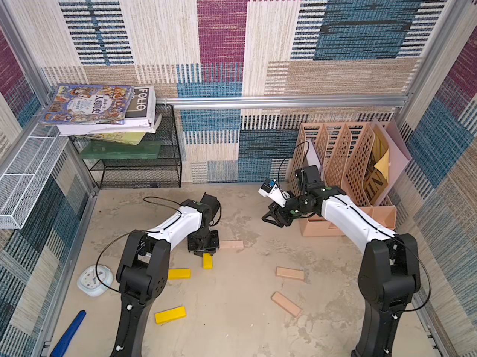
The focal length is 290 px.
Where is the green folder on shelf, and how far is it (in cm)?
(90, 149), 101.4 cm
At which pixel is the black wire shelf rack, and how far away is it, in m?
(112, 160), 1.162 m
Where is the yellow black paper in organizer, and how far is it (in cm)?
(376, 178), 100.8 cm
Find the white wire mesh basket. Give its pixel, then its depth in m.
(9, 200), 0.725 m
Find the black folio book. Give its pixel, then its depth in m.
(141, 117), 0.810 m
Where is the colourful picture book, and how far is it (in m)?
(75, 104), 0.830 m
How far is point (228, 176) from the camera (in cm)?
124.2
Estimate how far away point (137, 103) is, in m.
0.85
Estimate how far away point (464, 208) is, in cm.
77.1
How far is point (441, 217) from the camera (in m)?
0.85
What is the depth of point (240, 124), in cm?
105.4
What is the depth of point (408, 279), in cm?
54.1
